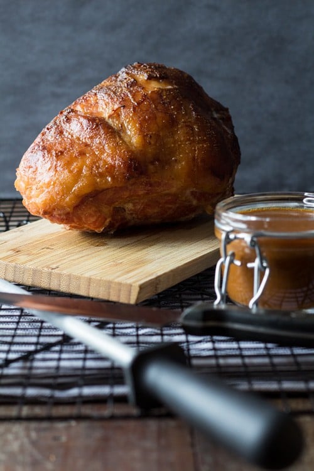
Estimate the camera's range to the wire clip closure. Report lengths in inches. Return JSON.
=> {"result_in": 29.9}
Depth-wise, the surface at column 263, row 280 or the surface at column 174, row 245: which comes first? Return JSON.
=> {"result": "surface at column 263, row 280"}
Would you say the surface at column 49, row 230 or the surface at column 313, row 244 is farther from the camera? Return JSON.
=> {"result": "surface at column 49, row 230"}
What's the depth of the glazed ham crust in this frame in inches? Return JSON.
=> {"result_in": 34.7}
